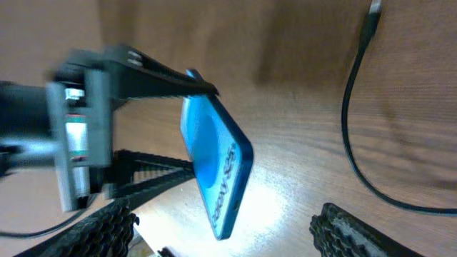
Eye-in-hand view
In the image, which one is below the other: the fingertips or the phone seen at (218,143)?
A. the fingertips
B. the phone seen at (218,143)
A. the fingertips
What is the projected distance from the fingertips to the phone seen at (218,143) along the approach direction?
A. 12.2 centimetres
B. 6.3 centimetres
B. 6.3 centimetres
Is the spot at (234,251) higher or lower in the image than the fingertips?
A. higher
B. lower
B. lower
